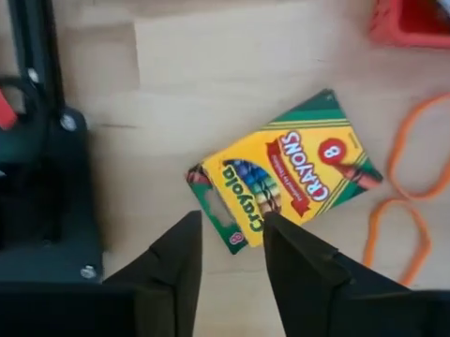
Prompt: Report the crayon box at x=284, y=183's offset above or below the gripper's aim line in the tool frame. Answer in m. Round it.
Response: down by 0.02

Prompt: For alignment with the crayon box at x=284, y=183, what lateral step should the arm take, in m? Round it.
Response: right by 0.05

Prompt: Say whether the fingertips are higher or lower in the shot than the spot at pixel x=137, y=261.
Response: higher

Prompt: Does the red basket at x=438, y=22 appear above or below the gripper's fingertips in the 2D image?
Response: above

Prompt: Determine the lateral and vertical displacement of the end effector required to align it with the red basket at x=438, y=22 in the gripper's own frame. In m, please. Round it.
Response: right by 0.13 / up by 0.08

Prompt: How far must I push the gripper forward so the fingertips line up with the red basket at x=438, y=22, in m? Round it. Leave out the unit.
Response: 0.10

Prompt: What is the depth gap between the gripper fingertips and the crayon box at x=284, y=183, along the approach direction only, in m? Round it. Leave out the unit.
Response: 0.09

